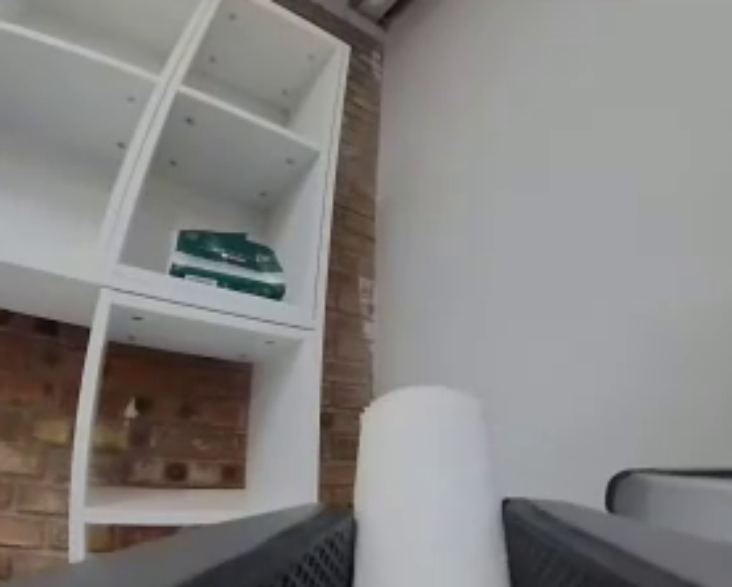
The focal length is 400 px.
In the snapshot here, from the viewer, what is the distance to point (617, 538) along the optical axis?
7.0 centimetres

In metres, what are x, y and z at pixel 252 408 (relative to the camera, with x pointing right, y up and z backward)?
(-0.219, -0.218, -0.745)

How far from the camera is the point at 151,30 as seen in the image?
789 mm

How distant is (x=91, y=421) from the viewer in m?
0.414

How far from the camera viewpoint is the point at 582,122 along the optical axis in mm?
675

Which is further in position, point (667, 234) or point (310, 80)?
point (310, 80)

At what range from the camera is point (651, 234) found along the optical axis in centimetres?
52.5

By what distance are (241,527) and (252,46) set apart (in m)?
1.003

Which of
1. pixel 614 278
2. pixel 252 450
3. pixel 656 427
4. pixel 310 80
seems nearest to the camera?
pixel 656 427

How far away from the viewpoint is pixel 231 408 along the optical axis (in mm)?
815

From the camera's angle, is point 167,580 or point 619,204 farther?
point 619,204

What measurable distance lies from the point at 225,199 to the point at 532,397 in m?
0.743

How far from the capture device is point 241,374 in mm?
848

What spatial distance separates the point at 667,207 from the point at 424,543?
64.8 centimetres

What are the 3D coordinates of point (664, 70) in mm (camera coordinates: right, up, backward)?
(522, 412, -540)

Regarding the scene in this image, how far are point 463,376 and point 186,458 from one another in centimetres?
57.8

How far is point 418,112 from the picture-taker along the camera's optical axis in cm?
117.7

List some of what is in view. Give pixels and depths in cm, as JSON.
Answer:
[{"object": "white cylinder", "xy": [432, 519], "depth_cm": 9.7}]
